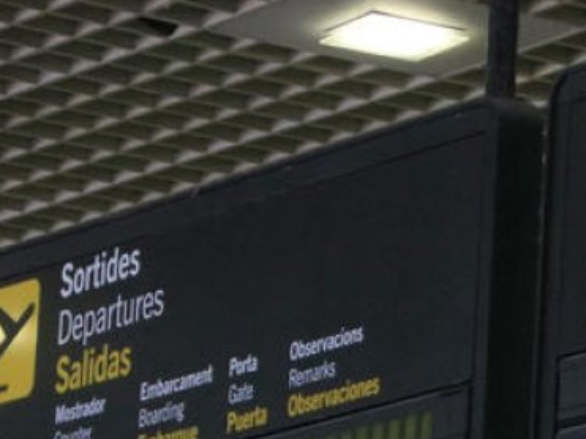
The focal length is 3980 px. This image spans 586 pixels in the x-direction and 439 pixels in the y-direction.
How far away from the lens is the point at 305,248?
758 cm

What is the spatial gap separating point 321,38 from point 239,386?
5.11 ft

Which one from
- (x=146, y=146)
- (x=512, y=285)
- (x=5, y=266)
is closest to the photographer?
(x=512, y=285)

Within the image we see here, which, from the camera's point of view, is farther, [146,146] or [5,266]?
[146,146]

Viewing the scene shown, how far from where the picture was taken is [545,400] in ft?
22.6

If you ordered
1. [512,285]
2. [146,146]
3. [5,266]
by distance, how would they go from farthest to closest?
[146,146]
[5,266]
[512,285]

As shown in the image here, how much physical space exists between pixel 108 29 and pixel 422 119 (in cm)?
192

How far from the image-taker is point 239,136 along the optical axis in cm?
989

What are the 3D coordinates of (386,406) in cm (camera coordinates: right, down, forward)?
(17, 34, 729)

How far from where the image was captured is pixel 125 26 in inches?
359

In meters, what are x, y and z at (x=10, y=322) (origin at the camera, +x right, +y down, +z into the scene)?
(-0.59, 0.22, 8.38)

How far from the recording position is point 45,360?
8.26m

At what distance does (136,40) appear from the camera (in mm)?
9183

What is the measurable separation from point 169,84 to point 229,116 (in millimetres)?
262

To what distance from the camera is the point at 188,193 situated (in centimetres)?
797

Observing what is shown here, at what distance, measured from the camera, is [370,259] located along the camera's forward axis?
739 cm

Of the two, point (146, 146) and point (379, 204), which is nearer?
point (379, 204)

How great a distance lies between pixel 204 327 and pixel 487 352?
0.94 metres

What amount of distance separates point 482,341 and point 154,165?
126 inches

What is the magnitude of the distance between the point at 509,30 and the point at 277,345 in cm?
76

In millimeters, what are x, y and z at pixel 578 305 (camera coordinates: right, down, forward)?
(493, 149, 6854)

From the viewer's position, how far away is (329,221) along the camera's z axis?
24.7 feet
